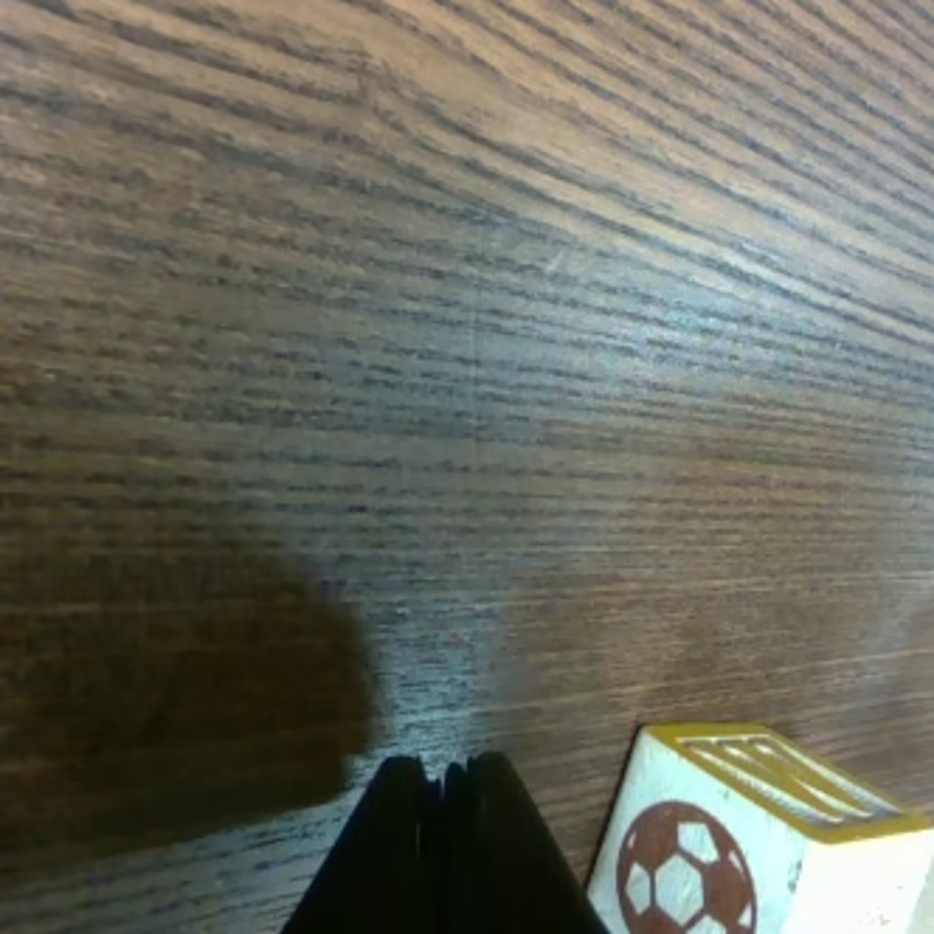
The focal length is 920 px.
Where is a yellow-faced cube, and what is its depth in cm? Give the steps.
Pixel: (760, 867)
Endpoints: (612, 822), (908, 920)
Size in pixels = √((908 - 612)² + (920 - 822)²) = 312 px
Real size ≈ 3.9 cm
Depth = focal length · real size / size in pixels = 920 · 3.9 / 312 = 11.5 cm
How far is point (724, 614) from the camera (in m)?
0.130
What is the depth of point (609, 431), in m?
0.109
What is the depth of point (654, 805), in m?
0.119
